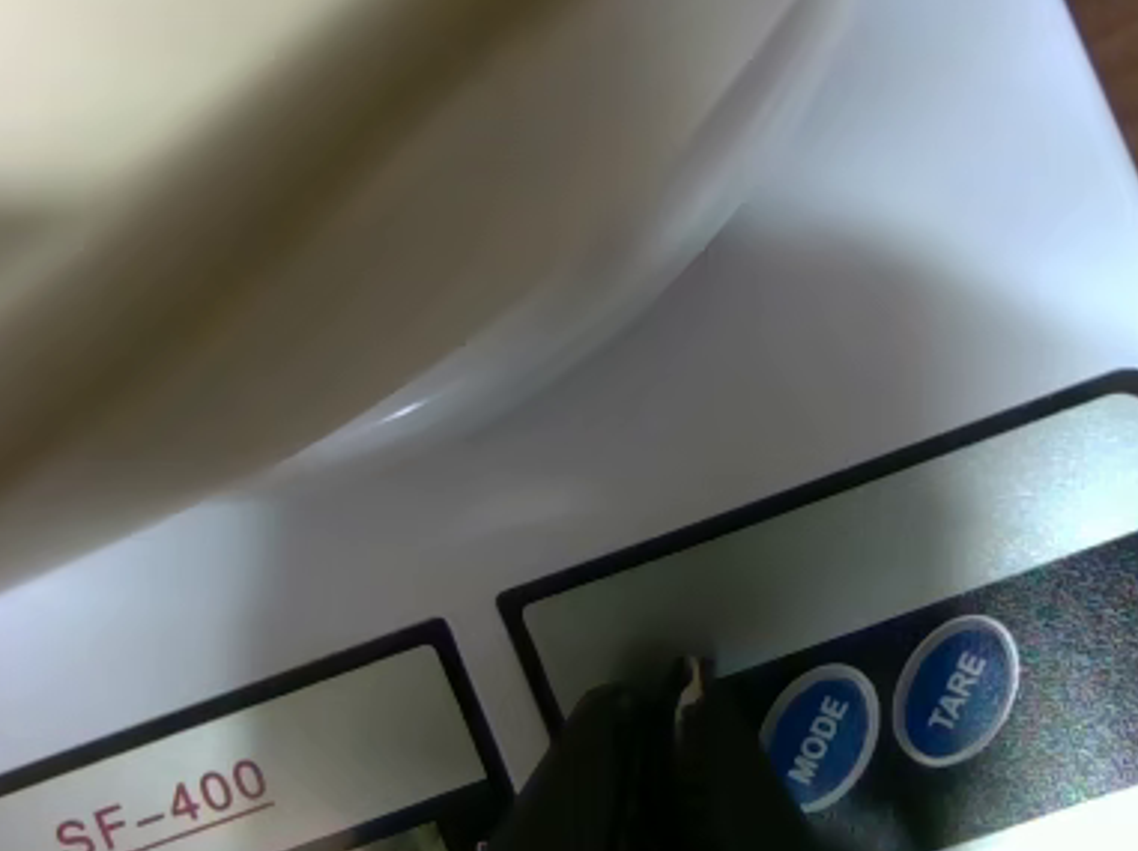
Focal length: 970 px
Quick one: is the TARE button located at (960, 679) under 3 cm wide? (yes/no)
yes
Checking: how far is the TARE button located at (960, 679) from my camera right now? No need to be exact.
9 cm
